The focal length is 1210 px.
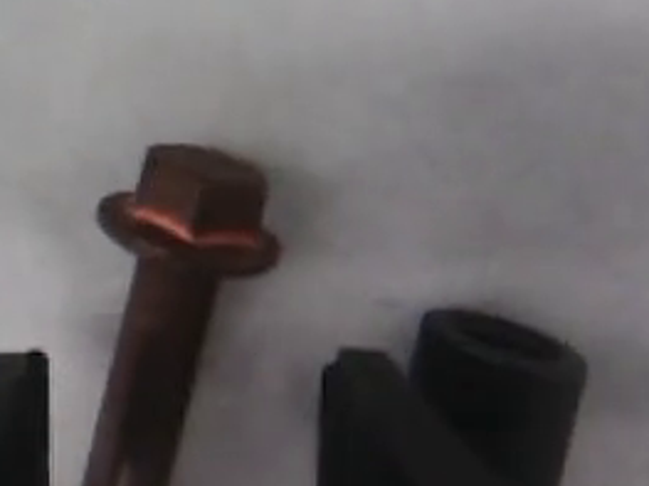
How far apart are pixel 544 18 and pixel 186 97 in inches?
1.56

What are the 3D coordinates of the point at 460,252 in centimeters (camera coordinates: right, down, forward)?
(1.5, 0.1, 13.7)

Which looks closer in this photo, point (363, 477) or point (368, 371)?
point (363, 477)

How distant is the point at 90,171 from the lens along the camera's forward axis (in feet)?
0.439

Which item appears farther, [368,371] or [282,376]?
[282,376]

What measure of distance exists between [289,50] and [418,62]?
0.046 ft

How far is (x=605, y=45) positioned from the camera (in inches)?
5.22

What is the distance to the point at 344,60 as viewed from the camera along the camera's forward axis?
0.432 feet

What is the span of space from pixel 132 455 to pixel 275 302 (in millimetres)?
23

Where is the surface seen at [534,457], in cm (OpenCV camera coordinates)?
(2.0, 2.1, 12.8)

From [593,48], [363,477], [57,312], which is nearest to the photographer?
[363,477]

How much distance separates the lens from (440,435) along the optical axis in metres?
0.094

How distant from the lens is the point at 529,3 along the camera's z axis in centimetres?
13.1

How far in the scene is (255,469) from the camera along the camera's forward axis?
0.467 ft

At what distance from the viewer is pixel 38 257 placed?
0.136 meters

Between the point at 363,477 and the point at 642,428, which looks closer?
the point at 363,477

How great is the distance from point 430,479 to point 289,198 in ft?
0.170

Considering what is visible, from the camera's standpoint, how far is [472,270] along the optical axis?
0.138m

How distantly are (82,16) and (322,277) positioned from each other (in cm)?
3.9

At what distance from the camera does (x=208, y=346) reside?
0.139m

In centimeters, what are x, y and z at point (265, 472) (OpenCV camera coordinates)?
(-0.7, 2.6, 14.2)

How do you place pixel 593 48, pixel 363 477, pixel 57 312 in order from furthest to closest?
pixel 593 48
pixel 57 312
pixel 363 477
